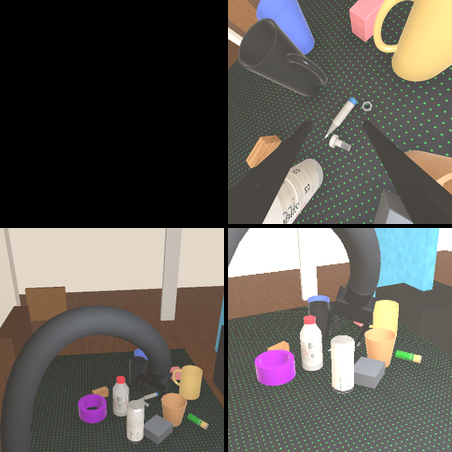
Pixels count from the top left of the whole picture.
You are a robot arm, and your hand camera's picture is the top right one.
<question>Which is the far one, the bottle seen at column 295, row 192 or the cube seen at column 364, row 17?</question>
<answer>the cube</answer>
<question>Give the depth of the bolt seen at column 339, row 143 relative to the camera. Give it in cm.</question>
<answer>roughly 14.9 cm</answer>
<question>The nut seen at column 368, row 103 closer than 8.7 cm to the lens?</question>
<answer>no</answer>
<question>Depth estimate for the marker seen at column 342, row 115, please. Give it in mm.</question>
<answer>roughly 156 mm</answer>
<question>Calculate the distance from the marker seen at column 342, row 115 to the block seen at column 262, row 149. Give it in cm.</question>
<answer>roughly 17.3 cm</answer>
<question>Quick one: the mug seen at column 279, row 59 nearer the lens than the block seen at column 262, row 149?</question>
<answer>yes</answer>
